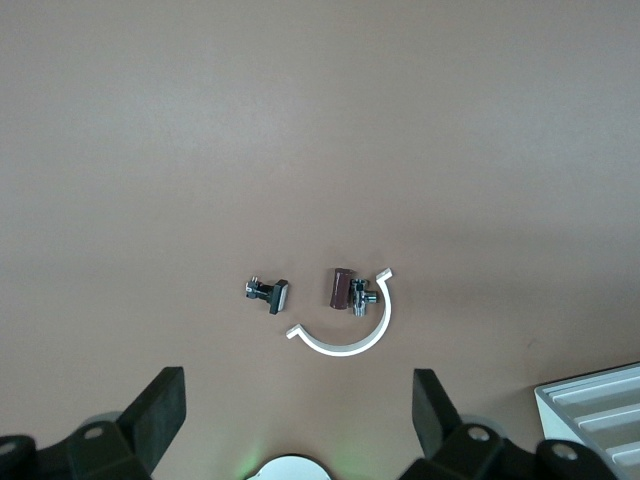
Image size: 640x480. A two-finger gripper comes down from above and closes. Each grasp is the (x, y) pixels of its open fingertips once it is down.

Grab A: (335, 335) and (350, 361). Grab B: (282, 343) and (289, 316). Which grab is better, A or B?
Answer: A

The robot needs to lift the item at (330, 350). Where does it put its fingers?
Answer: [[360, 327], [377, 350]]

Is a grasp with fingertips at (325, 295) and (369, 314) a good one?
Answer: Yes

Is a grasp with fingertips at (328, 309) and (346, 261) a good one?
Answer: Yes

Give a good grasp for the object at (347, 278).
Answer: [[339, 311], [360, 273]]

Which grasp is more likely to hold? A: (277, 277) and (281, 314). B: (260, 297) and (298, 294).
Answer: A

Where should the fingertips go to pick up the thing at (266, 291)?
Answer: [[243, 296], [292, 293]]

